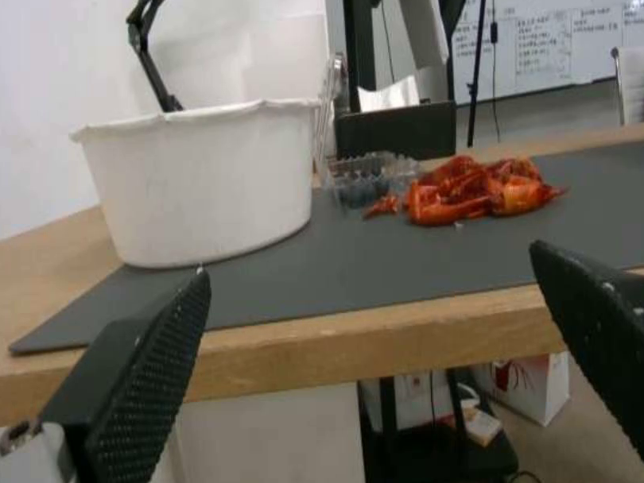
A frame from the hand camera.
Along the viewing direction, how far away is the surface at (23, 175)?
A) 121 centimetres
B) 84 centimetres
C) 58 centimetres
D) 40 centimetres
B
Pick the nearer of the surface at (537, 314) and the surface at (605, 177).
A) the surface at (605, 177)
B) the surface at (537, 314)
B
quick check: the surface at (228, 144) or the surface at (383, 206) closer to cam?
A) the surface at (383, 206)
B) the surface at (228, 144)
B
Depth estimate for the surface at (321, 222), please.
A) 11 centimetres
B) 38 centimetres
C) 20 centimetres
B
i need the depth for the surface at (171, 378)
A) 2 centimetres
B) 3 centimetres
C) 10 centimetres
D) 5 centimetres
C
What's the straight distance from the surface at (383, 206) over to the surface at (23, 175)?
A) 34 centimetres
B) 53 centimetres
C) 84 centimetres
C
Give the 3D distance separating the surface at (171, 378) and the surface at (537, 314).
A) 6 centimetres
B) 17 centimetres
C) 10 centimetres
B
